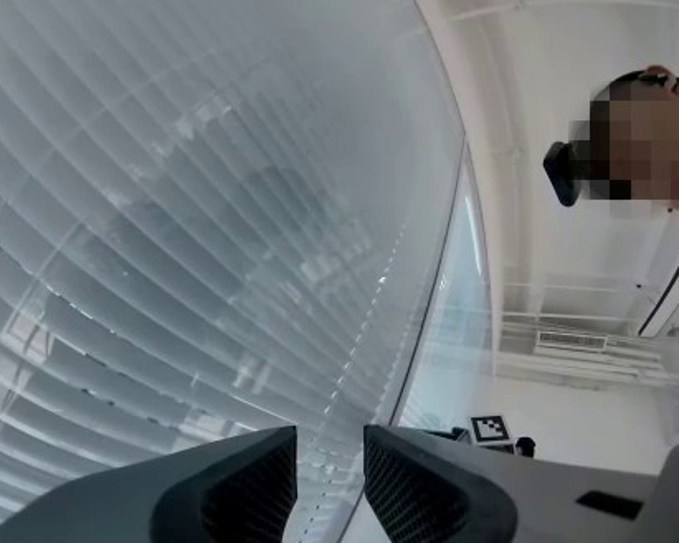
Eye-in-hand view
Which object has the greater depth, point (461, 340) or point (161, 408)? point (461, 340)
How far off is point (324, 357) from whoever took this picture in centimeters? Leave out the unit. 29.1
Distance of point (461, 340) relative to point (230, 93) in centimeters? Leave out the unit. 96.4
